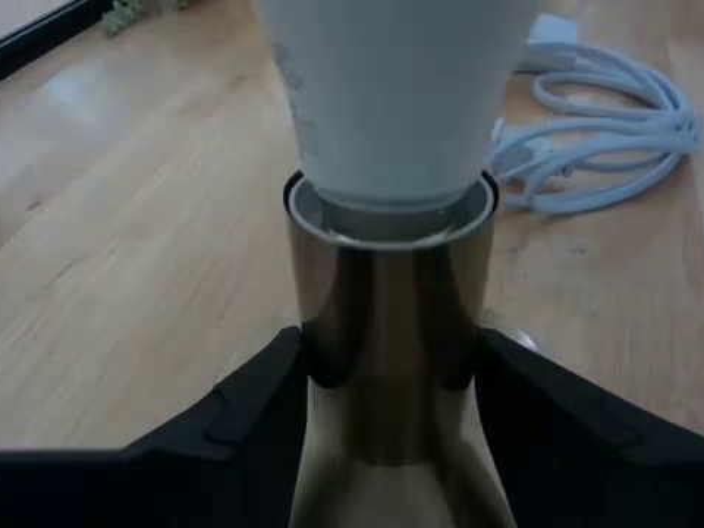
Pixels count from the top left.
<question>How much distance separates the camera from the socket at [389, 352]? A rough figure will do. Write numbers in words.</question>
<answer>eight centimetres</answer>
<question>How much distance separates the camera from the surface at [408, 429]? A rough figure will do. Write numbers in words.</question>
<answer>nine centimetres</answer>
<question>How much distance separates the camera from the surface at [679, 116]? A rough figure will do. Write numbers in words.</question>
<answer>twenty-three centimetres</answer>
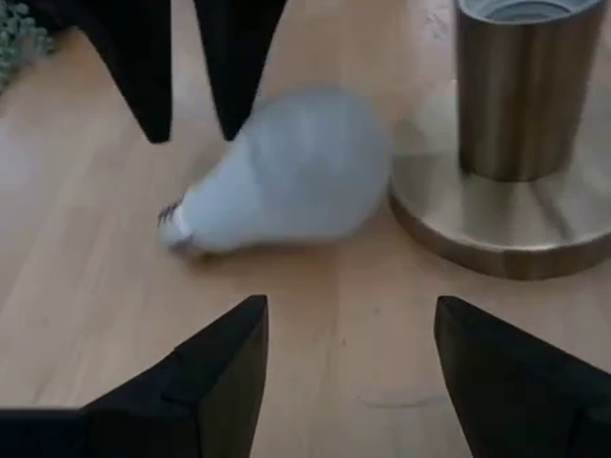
<question>How much distance separates the camera from the white lightbulb at [277, 172]? A rough figure will do. Write numbers in words.</question>
<answer>sixteen centimetres</answer>
<question>How much distance separates the camera from the brass socket at [526, 81]? A rough figure will do. Write numbers in words.</question>
<answer>thirteen centimetres</answer>
<question>How much distance separates the camera from the surface at [329, 383]? A rough figure will do. Write numbers in words.</question>
<answer>fifteen centimetres</answer>
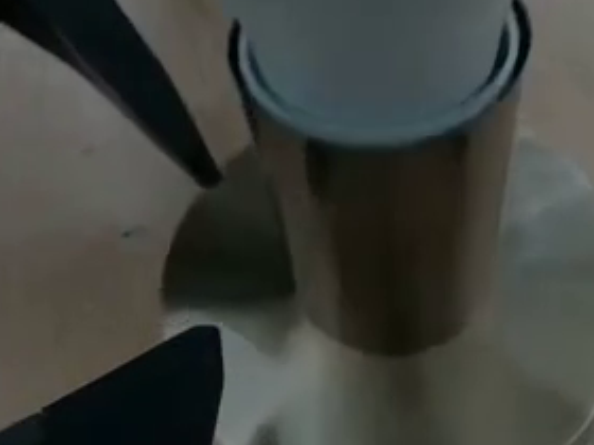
<question>How much distance separates the camera from the disc at [571, 314]? A rough figure will do. Write numbers in words.</question>
<answer>fourteen centimetres</answer>
<question>How much distance separates the camera from the surface at [552, 187]? A rough figure will do. Write numbers in words.</question>
<answer>sixteen centimetres</answer>
<question>How much distance separates the camera from the surface at [158, 439]? A rough figure will do. Write numbers in words.</question>
<answer>eight centimetres</answer>
